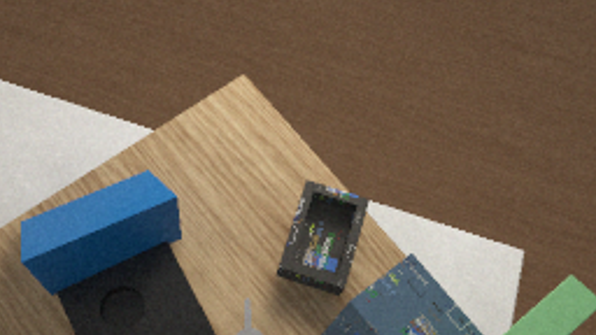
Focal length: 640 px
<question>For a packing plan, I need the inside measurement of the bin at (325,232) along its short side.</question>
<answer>~39 mm</answer>
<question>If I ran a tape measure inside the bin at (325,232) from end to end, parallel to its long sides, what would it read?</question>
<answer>~66 mm</answer>
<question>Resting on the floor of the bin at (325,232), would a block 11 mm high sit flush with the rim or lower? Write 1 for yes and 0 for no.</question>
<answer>1</answer>
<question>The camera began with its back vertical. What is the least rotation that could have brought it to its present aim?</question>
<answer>~63 degrees</answer>
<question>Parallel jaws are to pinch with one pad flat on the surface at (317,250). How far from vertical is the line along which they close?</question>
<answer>~0 degrees</answer>
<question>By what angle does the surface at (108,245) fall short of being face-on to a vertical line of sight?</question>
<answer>~90 degrees</answer>
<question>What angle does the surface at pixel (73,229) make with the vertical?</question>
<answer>~39 degrees</answer>
